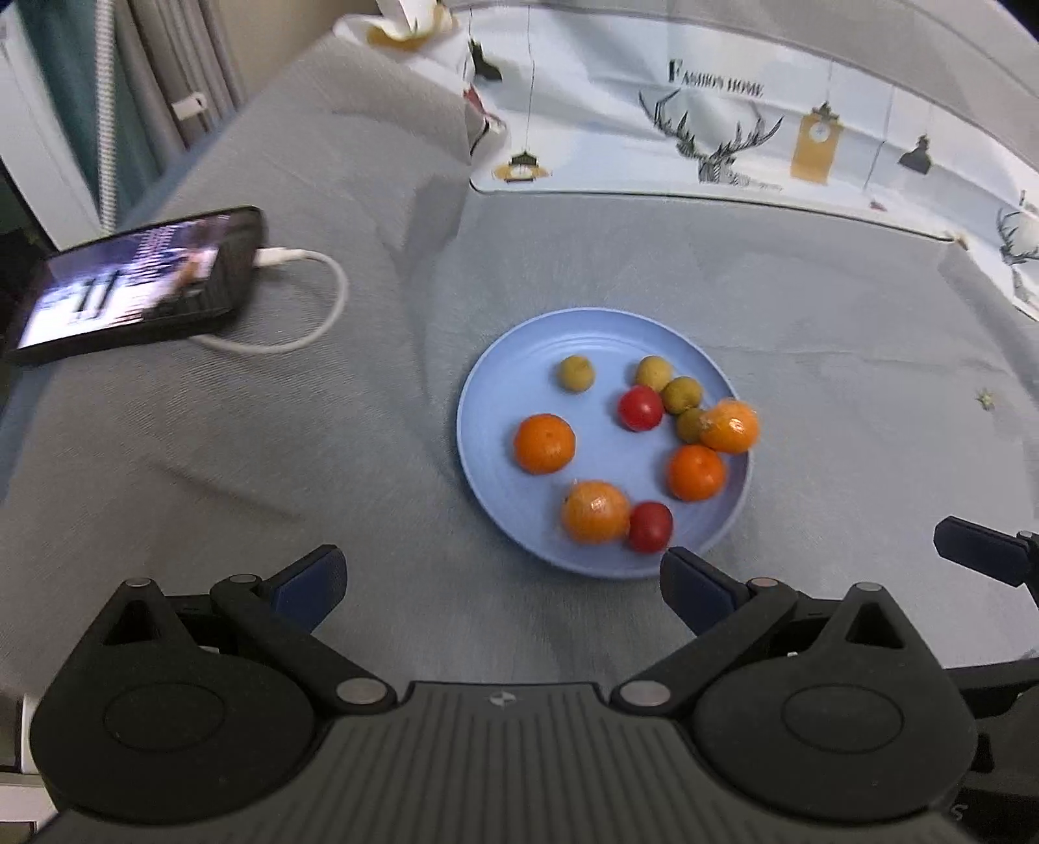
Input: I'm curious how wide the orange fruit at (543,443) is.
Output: Approx. 39 millimetres.
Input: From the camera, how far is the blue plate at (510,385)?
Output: Approx. 334 millimetres.
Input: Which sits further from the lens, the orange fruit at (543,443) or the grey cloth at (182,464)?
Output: The orange fruit.
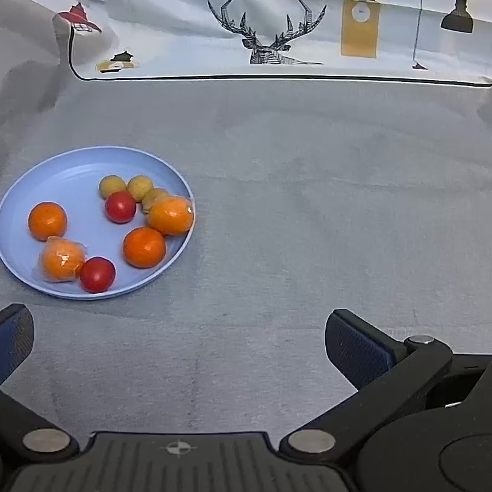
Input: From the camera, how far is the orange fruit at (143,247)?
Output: Approx. 400 millimetres.
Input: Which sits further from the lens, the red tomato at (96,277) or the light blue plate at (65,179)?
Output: The light blue plate.
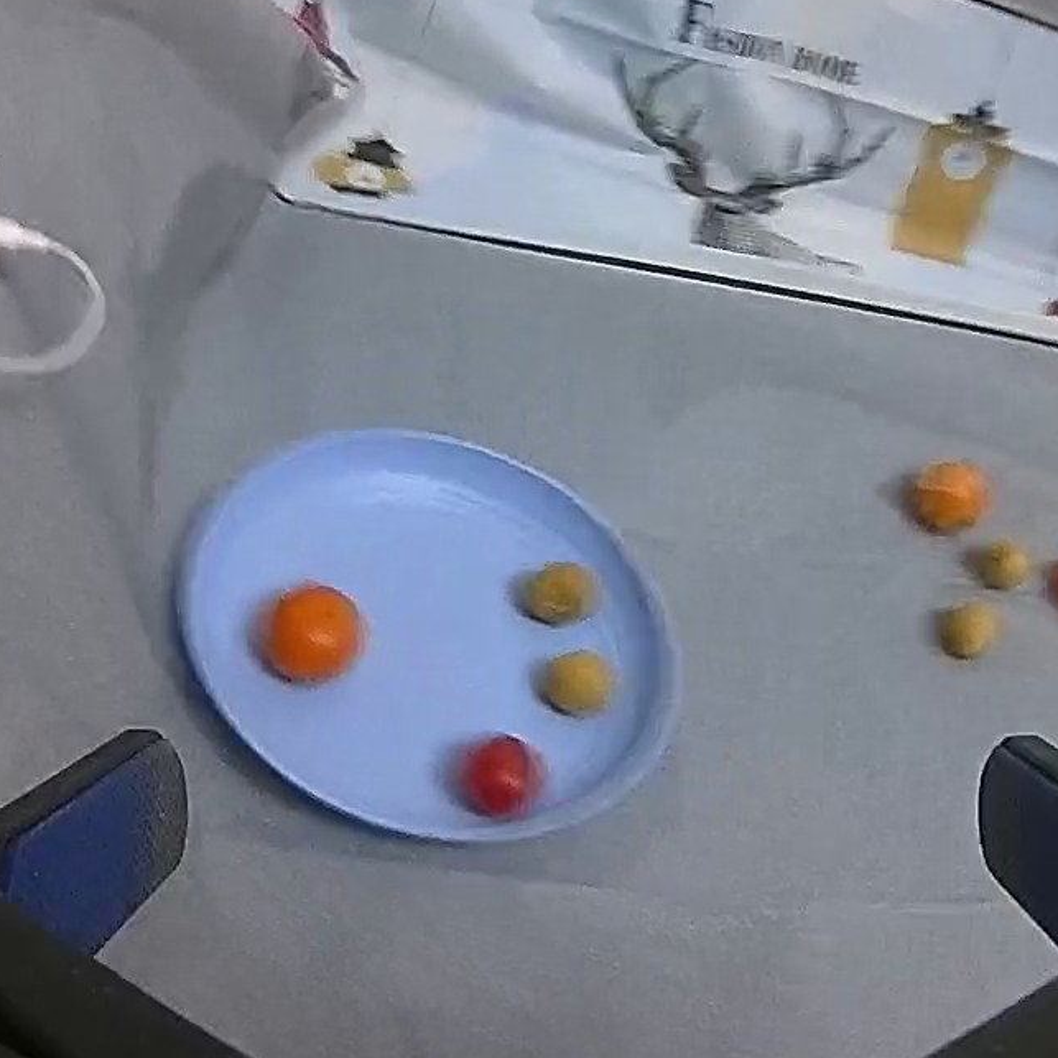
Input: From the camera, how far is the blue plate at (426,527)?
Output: Approx. 532 millimetres.
